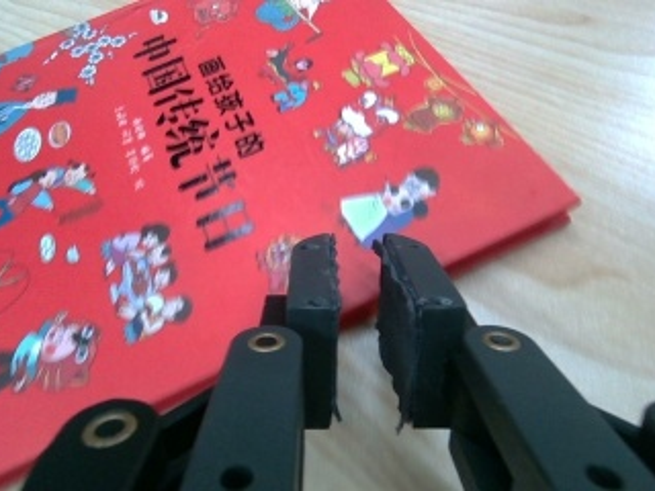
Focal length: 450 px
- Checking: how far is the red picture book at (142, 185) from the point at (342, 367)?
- It's about 8.5cm.
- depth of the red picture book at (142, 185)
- I'd say 14.1cm.
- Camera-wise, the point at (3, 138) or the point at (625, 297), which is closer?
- The point at (625, 297), by the look of it.
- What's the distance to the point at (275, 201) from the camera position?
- About 13.1cm.
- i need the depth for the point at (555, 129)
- Somewhere near 14.6cm.
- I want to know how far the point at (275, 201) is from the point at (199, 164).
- My estimate is 3.1cm.
